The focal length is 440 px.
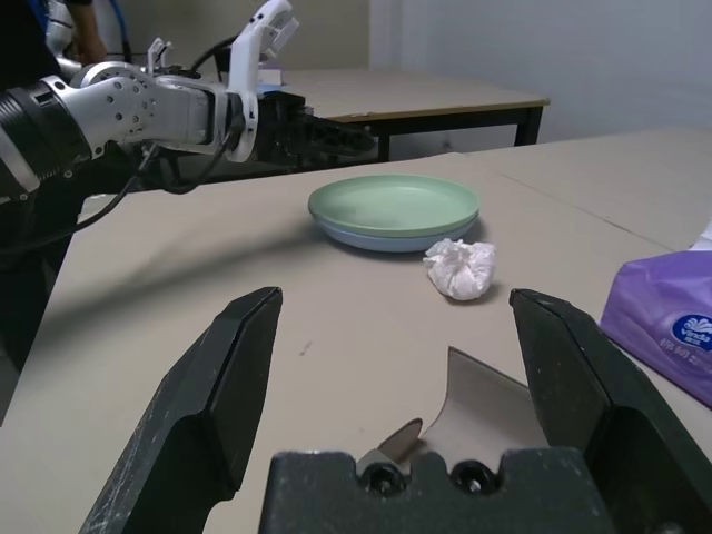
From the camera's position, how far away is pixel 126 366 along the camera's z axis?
11.57 inches

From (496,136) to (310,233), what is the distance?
5.429 ft

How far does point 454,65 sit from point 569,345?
2328 mm

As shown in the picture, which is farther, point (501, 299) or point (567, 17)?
point (567, 17)

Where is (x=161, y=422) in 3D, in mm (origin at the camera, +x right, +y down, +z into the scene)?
(-32, 27, 74)

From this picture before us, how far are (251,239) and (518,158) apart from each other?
1.697ft

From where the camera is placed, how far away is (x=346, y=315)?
34.9 centimetres

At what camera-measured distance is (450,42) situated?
2.132 meters

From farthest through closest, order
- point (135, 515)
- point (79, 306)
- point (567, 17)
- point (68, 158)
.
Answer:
point (567, 17) → point (79, 306) → point (68, 158) → point (135, 515)

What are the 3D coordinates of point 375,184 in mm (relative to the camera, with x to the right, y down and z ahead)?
(32, -104, 567)

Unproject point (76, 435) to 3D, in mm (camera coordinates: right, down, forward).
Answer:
(-154, 96, 244)

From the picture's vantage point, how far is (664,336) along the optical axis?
27.7cm

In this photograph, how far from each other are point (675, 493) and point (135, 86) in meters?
0.357

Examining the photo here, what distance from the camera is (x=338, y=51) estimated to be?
245.3 centimetres

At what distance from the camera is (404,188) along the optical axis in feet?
1.845

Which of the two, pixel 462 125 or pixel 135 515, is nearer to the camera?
pixel 135 515

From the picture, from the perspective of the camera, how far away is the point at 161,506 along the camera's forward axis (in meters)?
0.069

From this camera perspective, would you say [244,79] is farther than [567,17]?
No

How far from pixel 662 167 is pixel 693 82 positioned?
805 mm

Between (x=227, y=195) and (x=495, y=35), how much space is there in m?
1.752

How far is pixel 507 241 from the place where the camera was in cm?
46.7

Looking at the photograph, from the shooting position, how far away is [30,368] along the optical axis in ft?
0.950

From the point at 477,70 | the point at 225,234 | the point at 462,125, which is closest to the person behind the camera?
the point at 225,234
